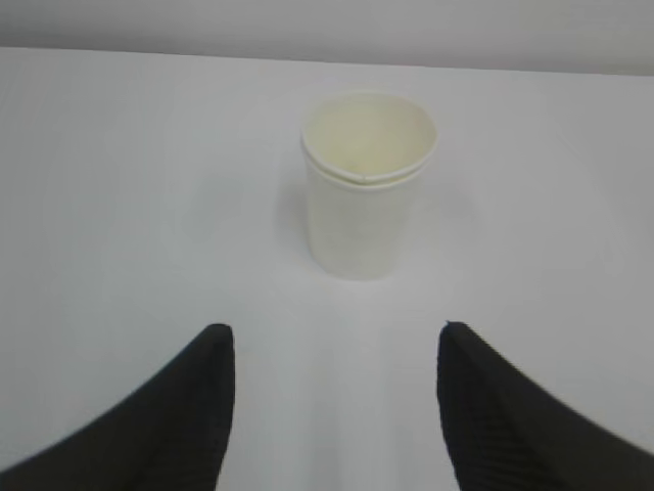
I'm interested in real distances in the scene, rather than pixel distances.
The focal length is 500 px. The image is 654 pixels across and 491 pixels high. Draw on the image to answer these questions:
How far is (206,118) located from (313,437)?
0.869 ft

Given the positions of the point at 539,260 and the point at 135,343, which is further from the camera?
the point at 539,260

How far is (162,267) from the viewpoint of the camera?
28.9cm

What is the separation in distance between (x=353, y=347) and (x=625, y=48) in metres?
0.434

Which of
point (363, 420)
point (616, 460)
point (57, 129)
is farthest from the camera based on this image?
point (57, 129)

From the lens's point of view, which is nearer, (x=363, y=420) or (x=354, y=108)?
(x=363, y=420)

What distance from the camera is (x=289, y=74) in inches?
17.82

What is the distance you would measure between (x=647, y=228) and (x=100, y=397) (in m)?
0.339

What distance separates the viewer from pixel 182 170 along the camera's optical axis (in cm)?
35.2

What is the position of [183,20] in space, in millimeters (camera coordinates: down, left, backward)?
(-192, 133, -469)

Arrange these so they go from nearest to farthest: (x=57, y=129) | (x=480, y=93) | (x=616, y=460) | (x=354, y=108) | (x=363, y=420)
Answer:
(x=616, y=460) → (x=363, y=420) → (x=354, y=108) → (x=57, y=129) → (x=480, y=93)

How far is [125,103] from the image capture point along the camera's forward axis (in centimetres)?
40.5

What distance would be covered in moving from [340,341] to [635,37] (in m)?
0.436

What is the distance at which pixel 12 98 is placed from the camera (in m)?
0.402

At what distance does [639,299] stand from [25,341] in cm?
33.1

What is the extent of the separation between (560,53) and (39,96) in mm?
473

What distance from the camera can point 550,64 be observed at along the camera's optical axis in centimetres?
50.7

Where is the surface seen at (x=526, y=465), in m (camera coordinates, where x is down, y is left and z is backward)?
(0.034, -0.029, -0.073)

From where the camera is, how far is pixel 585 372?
25.5 centimetres

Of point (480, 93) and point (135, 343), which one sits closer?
point (135, 343)

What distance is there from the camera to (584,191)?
14.07 inches

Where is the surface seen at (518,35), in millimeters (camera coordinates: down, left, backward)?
(-184, -182, -482)

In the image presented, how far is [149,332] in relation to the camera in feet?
0.847
